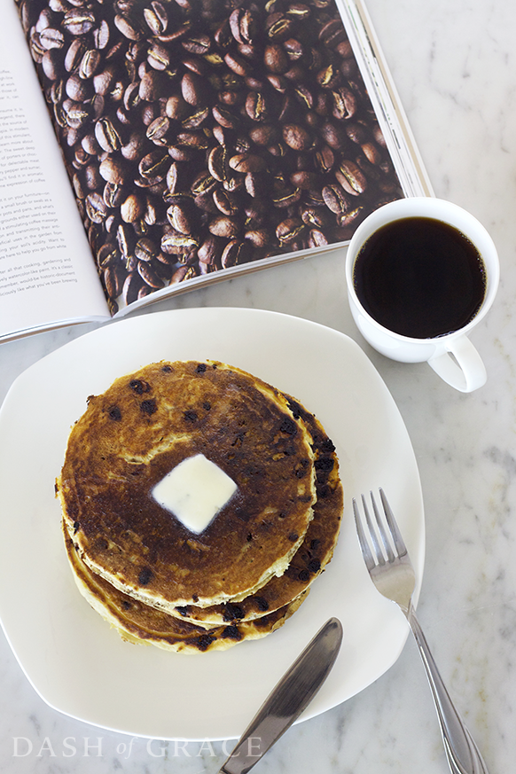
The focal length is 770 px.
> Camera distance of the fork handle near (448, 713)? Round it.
The distance between the lens and the fork handle near (448, 713) is 18in.
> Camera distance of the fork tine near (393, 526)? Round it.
The distance between the lens and the fork tine near (393, 526) is 18in.
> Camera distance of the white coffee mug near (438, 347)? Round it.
The distance between the lens and the white coffee mug near (438, 347) is 18in.
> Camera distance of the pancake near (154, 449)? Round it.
The distance between the lens and the pancake near (154, 449) is 18in.
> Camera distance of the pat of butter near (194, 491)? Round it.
The distance between the lens and the pat of butter near (194, 491) is 17in.
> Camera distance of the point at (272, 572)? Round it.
The distance between the lens and the point at (272, 572) is 17in.
